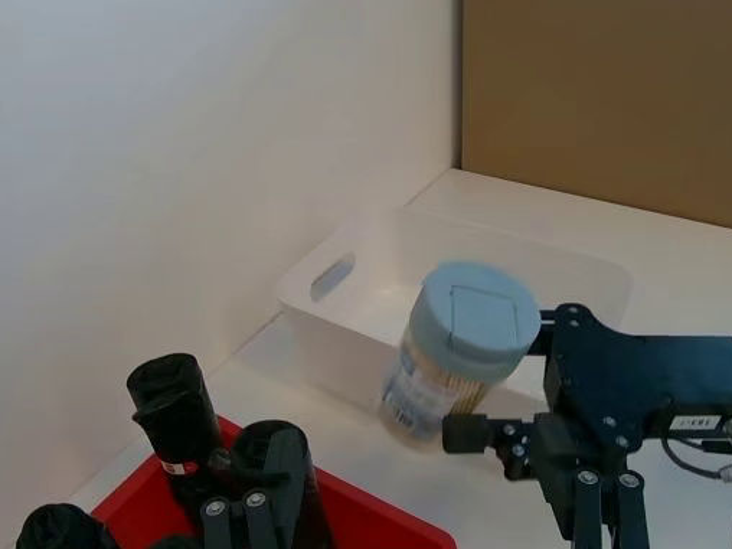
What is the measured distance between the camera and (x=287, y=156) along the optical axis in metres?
0.626

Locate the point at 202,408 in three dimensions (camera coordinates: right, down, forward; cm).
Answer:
(-11.4, 9.3, 40.5)

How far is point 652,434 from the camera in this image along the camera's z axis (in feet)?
0.819

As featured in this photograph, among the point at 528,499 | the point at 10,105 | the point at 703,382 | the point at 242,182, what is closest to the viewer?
the point at 703,382

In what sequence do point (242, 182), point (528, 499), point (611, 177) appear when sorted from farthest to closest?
point (611, 177) → point (242, 182) → point (528, 499)

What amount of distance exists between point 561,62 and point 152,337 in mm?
643

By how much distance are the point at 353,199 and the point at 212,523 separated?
0.621m

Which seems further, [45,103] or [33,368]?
[33,368]

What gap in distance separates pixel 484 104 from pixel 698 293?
1.384 ft

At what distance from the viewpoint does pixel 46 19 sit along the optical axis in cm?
38.7

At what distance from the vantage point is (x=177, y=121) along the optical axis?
0.497 m

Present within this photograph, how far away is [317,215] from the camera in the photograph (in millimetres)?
702

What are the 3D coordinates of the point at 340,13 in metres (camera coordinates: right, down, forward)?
(-0.029, -0.296, 0.634)

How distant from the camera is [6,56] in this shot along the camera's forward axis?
1.228 ft

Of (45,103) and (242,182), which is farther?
(242,182)

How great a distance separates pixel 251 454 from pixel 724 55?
0.711 meters

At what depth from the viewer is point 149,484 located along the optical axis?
438mm

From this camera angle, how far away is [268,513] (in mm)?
161

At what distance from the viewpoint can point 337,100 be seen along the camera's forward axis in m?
0.672

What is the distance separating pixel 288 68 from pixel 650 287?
493mm

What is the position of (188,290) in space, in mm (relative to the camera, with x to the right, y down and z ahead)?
(-173, 15, 563)

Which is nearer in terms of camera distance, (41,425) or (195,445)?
(195,445)

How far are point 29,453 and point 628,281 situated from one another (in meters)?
0.539
